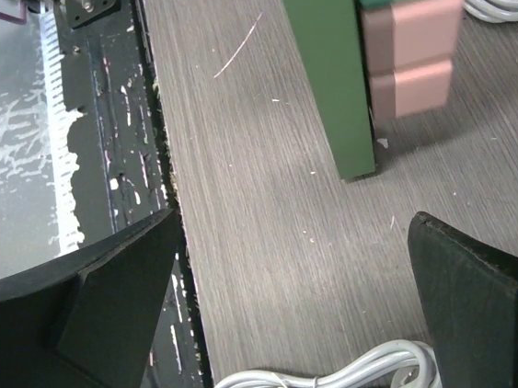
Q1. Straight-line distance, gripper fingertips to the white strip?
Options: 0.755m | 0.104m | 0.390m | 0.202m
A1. 0.390m

